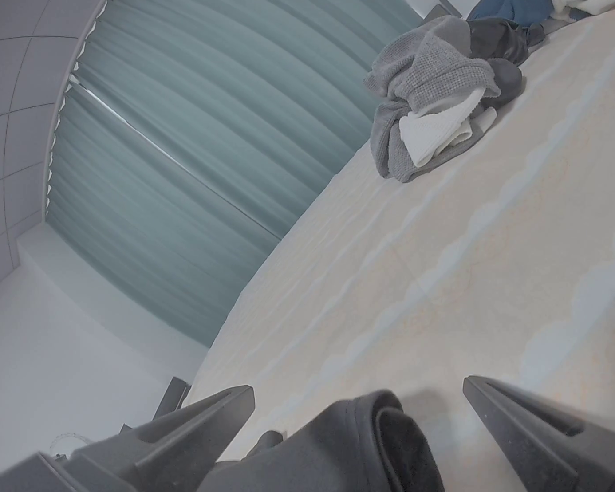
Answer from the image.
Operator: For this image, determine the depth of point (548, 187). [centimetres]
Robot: 7.8 cm.
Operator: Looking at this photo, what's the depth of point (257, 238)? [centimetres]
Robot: 172.2 cm.
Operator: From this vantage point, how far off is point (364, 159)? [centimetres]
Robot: 68.6 cm.
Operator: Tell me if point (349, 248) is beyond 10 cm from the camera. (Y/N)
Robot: Y.
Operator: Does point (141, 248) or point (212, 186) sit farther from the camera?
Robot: Point (141, 248).
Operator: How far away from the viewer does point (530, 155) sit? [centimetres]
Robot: 10.1 cm.
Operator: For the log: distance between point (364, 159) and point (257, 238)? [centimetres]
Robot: 118.9 cm.
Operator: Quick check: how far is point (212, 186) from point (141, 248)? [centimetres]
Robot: 97.9 cm.
